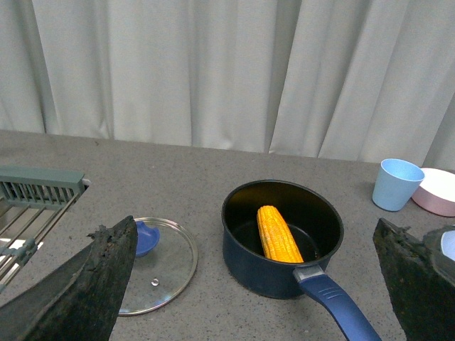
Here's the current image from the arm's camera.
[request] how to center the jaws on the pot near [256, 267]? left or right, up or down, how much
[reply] right 26 mm, then down 208 mm
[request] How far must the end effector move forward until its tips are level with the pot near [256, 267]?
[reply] ~167 mm
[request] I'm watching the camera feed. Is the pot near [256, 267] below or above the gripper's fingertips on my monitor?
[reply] below
